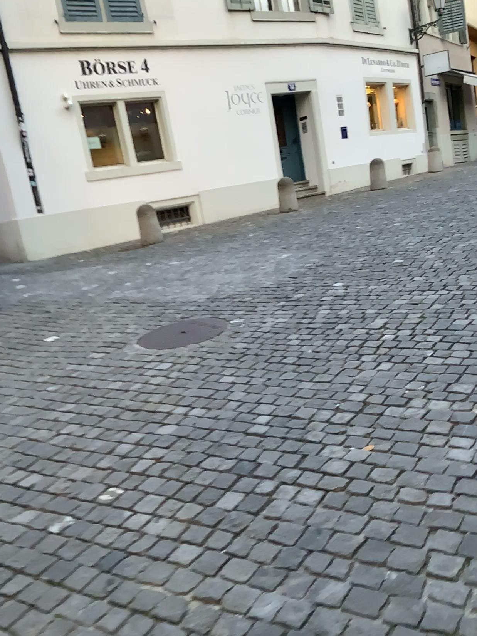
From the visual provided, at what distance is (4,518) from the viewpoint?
2.73 metres

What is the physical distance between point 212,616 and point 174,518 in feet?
1.94

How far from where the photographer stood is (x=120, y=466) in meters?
2.97

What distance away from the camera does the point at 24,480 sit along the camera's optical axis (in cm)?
303

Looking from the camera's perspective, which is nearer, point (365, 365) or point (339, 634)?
point (339, 634)

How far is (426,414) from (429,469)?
0.48 meters

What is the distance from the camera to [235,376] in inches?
150

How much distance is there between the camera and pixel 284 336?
14.3 ft

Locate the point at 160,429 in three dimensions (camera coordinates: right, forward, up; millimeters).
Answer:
(-418, 3318, -597)

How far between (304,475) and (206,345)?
6.85 ft

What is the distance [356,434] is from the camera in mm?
2802

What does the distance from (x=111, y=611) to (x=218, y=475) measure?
0.82 meters

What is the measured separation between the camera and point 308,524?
2231 mm

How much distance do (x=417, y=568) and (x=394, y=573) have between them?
0.07 meters

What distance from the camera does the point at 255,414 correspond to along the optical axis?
128 inches

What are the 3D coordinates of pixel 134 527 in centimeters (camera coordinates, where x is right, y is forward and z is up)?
(-41, 244, -82)

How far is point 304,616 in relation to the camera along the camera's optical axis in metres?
1.80

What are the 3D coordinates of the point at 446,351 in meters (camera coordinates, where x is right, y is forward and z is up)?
(1.20, 3.53, -0.19)

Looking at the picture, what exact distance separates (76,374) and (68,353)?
0.57m
